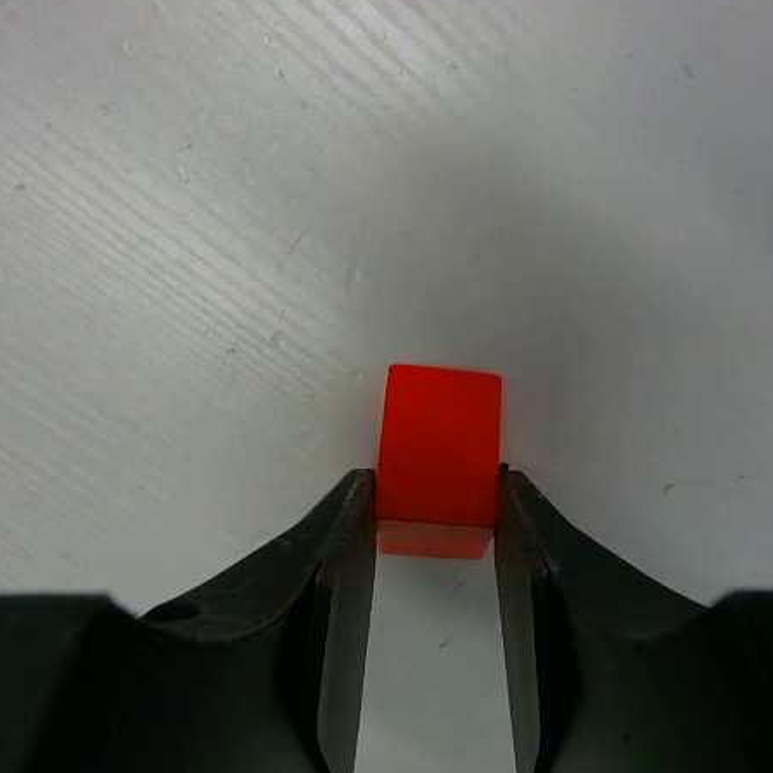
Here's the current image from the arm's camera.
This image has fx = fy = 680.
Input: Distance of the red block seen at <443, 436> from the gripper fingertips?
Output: Roughly 1.6 centimetres.
